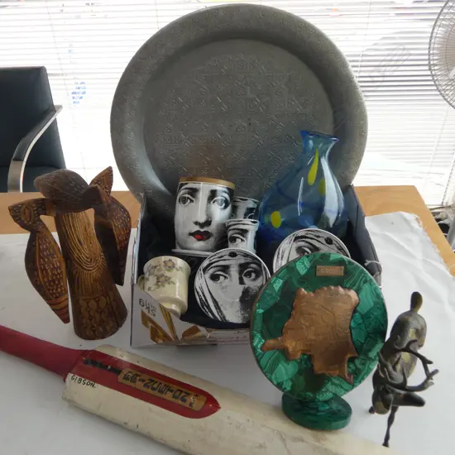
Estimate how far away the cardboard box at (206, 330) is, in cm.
80.6
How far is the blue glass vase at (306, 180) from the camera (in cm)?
79.9
